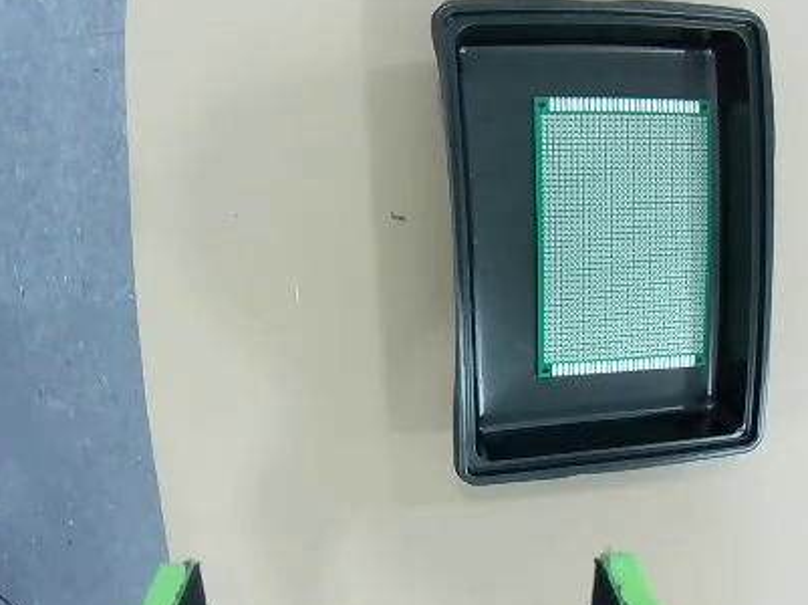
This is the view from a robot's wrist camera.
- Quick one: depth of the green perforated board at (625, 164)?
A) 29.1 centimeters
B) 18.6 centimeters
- A)
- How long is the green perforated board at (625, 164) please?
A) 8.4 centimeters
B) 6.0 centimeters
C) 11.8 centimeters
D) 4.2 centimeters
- C)
